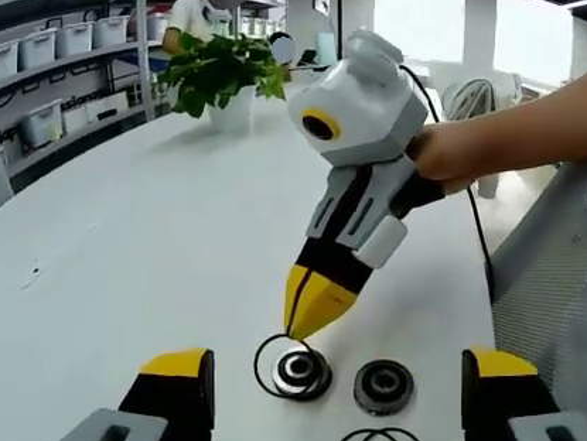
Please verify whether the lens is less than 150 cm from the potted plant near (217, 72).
yes

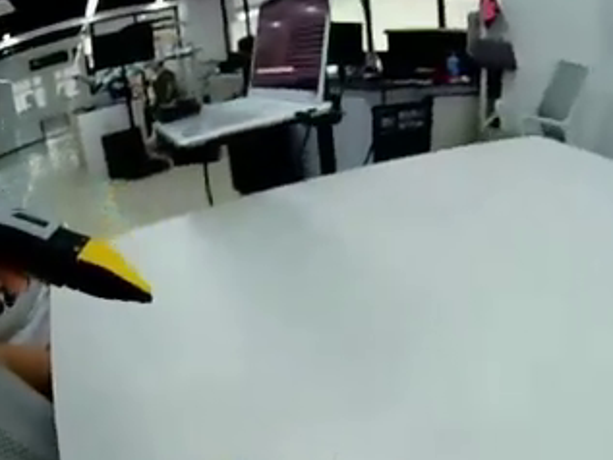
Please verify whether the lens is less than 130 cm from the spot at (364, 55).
no

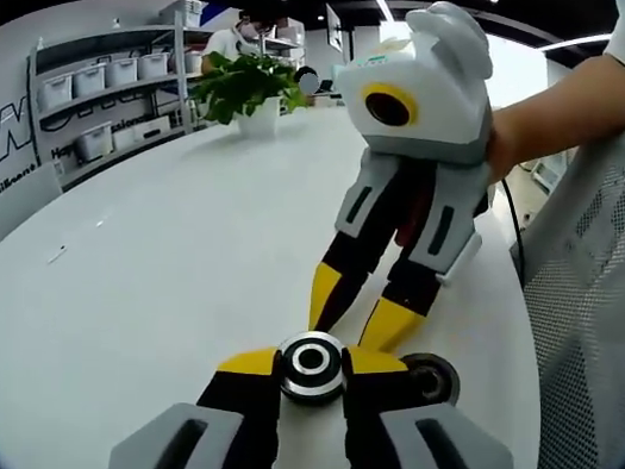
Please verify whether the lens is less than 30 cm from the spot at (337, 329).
yes

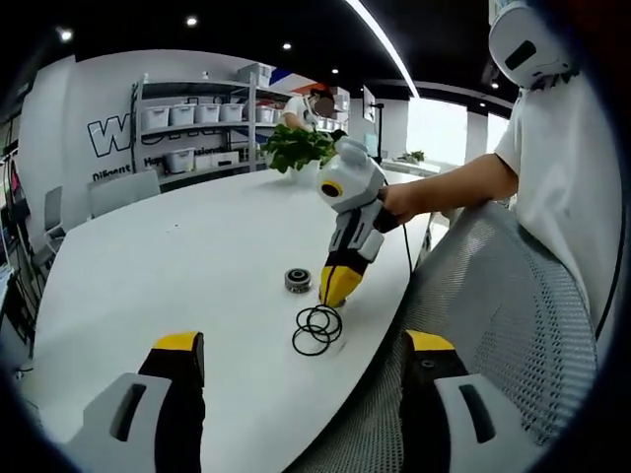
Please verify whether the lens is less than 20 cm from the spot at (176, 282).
no

